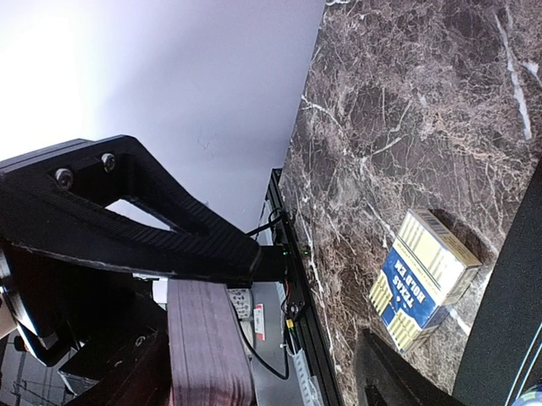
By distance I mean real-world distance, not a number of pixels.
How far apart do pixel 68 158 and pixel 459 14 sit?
247 millimetres

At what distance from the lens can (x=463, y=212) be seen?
0.16 m

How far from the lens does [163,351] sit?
0.08 metres

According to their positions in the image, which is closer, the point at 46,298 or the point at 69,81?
the point at 46,298

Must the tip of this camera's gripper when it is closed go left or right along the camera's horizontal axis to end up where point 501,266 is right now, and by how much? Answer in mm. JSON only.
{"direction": "right", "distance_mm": 137}

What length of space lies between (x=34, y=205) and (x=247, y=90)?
18.87 inches

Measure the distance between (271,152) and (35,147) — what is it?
51.3cm

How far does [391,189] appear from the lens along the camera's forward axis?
0.789ft

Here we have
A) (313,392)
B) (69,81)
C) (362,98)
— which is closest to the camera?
(362,98)

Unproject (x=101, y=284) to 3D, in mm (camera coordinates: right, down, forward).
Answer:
(-78, 39, 122)

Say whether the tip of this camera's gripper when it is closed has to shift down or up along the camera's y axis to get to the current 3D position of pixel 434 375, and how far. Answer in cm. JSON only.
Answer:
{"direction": "down", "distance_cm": 7.7}

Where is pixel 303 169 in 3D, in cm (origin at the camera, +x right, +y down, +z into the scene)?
(6.3, -5.3, 45.0)

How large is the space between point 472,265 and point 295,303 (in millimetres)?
324

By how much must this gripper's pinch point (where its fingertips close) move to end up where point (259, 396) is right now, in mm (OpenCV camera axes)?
(-10, 457, 556)

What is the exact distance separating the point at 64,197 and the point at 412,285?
0.20 m

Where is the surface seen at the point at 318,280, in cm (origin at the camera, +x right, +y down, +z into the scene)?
(7.6, 10.5, 38.1)

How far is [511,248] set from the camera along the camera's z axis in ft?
0.39

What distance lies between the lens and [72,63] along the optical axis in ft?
1.28

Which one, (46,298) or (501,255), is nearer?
(46,298)

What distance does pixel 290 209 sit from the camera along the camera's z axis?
50.5 centimetres

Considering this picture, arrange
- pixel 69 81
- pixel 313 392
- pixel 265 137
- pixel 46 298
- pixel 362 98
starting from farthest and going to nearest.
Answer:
pixel 265 137, pixel 69 81, pixel 313 392, pixel 362 98, pixel 46 298

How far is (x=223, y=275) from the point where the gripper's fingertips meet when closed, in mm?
40

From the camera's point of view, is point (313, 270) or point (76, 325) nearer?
point (76, 325)

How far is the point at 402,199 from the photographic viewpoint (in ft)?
0.74

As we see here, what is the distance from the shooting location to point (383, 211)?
25.1 cm

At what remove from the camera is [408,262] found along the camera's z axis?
0.616ft

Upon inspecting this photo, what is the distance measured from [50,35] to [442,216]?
596 mm
